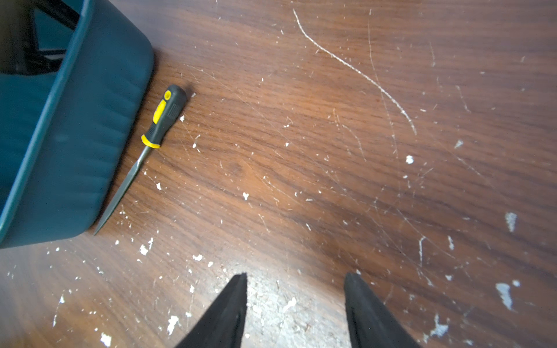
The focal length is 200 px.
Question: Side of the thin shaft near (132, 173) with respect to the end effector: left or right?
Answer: Left

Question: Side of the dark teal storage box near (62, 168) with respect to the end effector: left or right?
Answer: Left

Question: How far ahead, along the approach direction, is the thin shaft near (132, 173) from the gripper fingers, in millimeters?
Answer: 126 mm

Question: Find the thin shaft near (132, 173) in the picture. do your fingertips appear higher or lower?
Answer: Lower

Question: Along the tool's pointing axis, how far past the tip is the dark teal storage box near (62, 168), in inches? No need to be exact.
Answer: 4 in

